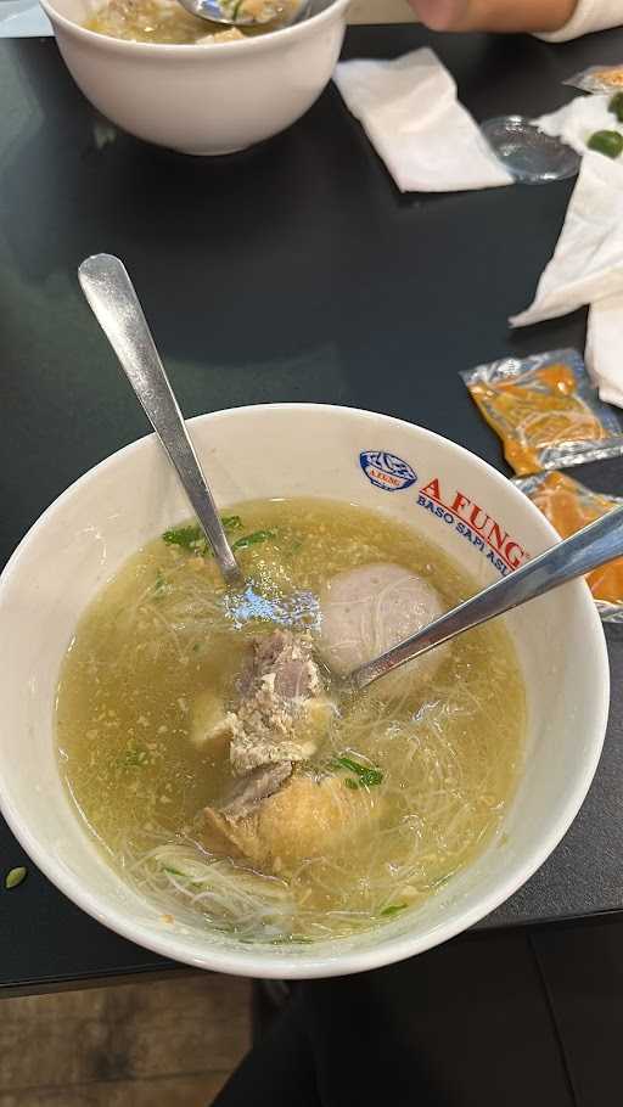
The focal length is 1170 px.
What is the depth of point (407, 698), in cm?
36.4
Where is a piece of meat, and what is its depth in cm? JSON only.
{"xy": [293, 822], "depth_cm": 32.7}
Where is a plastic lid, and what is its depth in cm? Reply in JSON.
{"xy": [529, 151], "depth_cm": 56.9}
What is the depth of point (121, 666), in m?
0.37
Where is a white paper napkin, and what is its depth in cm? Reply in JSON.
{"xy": [419, 124], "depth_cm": 56.6}
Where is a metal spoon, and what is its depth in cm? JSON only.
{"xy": [153, 391], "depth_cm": 36.1}
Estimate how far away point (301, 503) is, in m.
0.40
